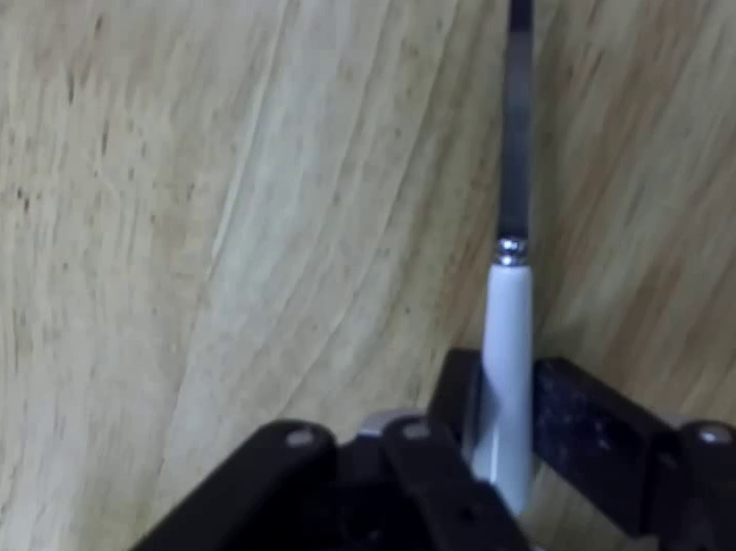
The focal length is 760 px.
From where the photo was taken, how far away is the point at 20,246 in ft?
0.56

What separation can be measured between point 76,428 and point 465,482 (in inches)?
4.64

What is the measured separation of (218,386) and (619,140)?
102 mm

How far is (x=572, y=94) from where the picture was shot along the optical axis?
0.15 m

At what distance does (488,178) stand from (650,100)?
0.109 ft

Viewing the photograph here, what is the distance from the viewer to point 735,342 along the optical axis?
161 millimetres

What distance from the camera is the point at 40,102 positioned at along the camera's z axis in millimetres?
158

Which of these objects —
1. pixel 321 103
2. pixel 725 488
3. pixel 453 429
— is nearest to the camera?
pixel 725 488

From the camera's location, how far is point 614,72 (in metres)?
0.14

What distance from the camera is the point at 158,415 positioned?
0.595 feet

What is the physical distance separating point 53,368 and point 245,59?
8.6 centimetres

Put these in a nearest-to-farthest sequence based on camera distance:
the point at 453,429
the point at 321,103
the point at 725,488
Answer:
1. the point at 725,488
2. the point at 453,429
3. the point at 321,103

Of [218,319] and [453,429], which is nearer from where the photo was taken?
[453,429]

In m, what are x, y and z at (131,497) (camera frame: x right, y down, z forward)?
(-0.060, 0.056, 0.191)

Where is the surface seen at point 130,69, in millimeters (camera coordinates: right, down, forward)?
(-47, -41, 154)

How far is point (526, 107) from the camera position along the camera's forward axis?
0.481 feet

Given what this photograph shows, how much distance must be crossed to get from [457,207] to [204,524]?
84mm

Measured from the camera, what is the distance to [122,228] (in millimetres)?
166

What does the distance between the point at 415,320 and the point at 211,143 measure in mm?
57

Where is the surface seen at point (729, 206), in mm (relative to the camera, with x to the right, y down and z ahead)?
(72, -14, 152)

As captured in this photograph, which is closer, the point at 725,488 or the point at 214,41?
the point at 725,488

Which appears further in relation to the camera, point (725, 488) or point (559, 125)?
point (559, 125)

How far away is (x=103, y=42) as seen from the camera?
153 mm
